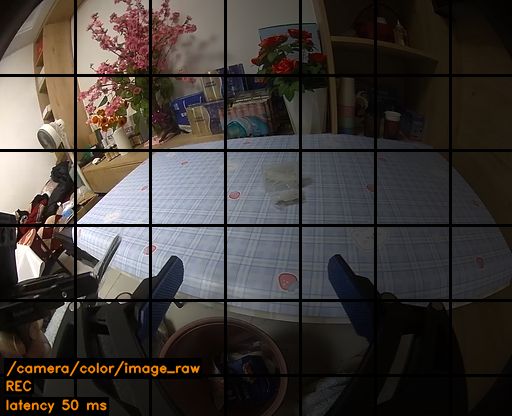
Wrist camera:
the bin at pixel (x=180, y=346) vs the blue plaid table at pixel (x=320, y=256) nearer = blue plaid table
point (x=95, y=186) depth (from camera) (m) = 1.31
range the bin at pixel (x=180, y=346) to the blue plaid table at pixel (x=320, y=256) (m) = 0.36
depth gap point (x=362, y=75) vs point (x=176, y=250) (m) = 0.37
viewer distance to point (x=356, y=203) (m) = 0.34
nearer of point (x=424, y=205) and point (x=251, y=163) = point (x=424, y=205)
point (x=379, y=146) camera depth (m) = 0.53
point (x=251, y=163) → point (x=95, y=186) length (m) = 1.61
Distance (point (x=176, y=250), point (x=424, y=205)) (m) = 0.50
